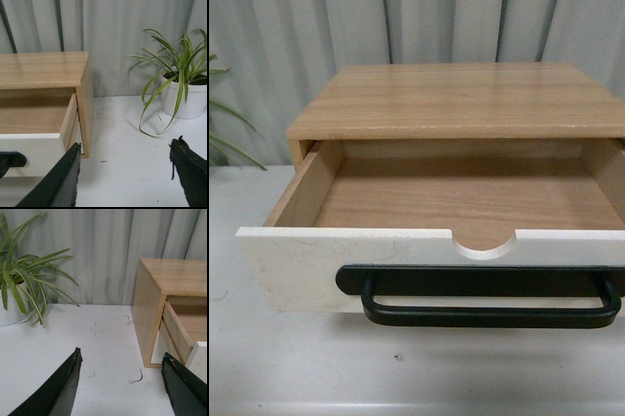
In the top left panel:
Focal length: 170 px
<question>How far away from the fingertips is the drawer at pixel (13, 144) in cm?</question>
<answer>17.8</answer>
